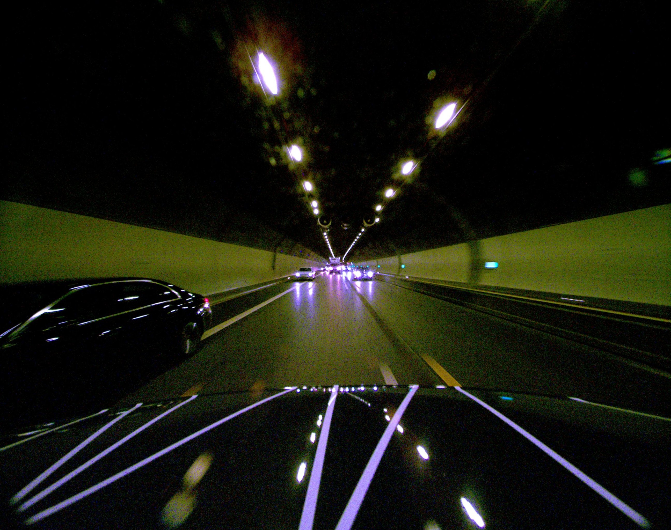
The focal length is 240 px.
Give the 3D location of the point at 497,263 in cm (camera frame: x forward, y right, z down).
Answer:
(1426, 975, -27)

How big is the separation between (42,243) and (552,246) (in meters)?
17.5

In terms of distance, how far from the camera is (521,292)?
11440mm

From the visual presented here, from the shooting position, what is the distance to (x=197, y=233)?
1144 centimetres

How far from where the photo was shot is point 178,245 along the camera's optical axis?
10.4 meters

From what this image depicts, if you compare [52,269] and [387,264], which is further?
[387,264]

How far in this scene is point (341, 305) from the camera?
32.1 feet

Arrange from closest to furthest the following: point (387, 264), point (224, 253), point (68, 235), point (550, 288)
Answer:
point (68, 235), point (550, 288), point (224, 253), point (387, 264)

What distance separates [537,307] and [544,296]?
2.54 meters

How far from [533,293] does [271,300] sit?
40.5 feet

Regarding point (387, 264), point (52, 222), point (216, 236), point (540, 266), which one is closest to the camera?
point (52, 222)

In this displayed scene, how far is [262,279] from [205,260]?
931 centimetres

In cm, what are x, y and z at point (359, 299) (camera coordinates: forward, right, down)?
(1115, 107, 151)

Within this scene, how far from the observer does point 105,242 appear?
7132 mm

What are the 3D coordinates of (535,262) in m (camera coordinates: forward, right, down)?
(11.58, 9.75, -0.26)

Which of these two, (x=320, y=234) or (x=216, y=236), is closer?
(x=216, y=236)

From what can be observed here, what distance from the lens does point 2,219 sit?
16.1 feet

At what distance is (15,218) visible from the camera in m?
5.10

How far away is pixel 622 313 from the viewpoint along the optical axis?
670 cm

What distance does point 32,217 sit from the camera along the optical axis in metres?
5.35

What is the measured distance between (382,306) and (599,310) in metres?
6.60

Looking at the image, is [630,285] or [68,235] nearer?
[68,235]

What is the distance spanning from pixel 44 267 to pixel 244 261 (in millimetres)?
12218
